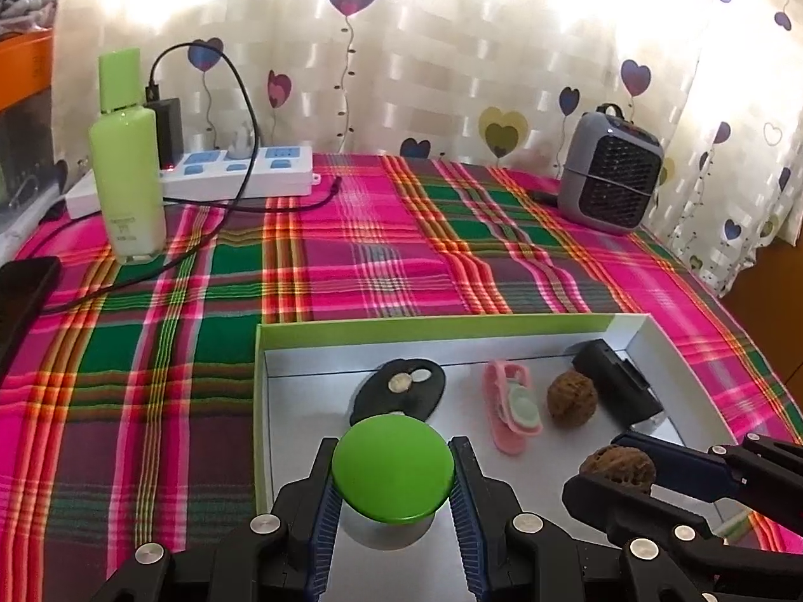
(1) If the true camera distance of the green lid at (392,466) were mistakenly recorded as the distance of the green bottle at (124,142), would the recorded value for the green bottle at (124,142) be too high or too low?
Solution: Too low.
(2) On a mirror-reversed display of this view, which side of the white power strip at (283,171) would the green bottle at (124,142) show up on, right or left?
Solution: Right.
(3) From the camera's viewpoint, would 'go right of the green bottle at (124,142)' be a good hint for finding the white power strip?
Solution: Yes.
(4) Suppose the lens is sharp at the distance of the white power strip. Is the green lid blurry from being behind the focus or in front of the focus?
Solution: In front of the focus.
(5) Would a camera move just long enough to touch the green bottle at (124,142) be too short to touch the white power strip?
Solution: Yes.
